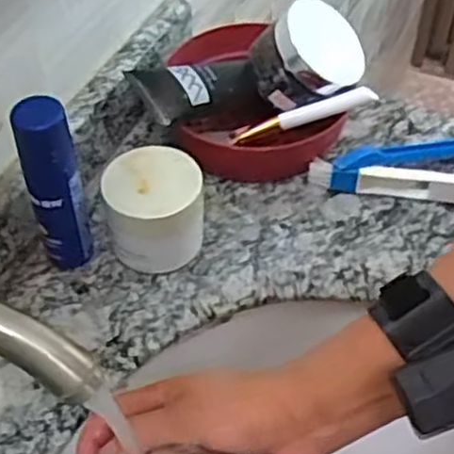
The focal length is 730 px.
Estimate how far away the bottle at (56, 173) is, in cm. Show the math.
Edges: (33, 96), (74, 269)
True span across the view ≈ 11.5 cm
Span in pixels = sqrt((74 - 33)^2 + (269 - 96)^2) = 178 px
Distance from the camera = focal length * true span / span in pixels = 730 * 11.5 / 178 = 47.2 cm
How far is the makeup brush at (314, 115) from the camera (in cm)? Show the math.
Edges: (231, 140), (375, 91)
True span across the view ≈ 11.3 cm
Span in pixels = sqrt((375 - 231)^2 + (140 - 91)^2) = 152 px
Distance from the camera = focal length * true span / span in pixels = 730 * 11.3 / 152 = 54.3 cm
